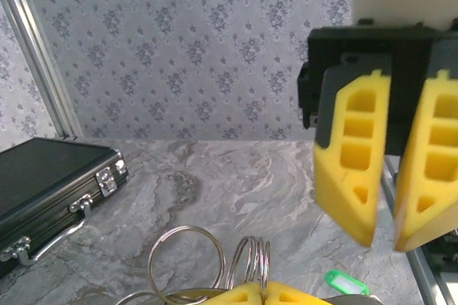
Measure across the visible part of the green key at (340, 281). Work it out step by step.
Actual size ≈ 4.8 cm
Opposite edges: (325, 274), (367, 295)
Size in pixels = √((367 - 325)² + (295 - 274)²) = 47 px
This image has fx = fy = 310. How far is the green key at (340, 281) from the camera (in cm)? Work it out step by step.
Depth = focal length · actual size / size in pixels = 310 · 4.8 / 47 = 31.7 cm
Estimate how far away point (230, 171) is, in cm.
54.6
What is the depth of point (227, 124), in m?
0.735
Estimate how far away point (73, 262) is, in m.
0.379
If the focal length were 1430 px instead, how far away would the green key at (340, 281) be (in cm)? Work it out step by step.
Depth = focal length · actual size / size in pixels = 1430 · 4.8 / 47 = 146.0 cm
